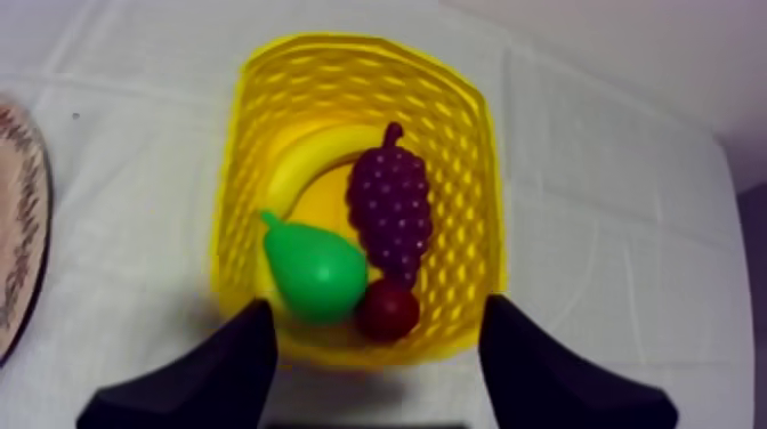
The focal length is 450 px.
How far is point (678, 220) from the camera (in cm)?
49.1
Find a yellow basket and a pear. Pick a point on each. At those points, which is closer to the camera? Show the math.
Yellow basket: at (323, 79), depth ≈ 32.0 cm
Pear: at (317, 264), depth ≈ 25.8 cm
Comparison: 25.8 < 32.0
Answer: pear
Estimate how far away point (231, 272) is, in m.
0.227
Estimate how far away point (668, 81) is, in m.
0.521
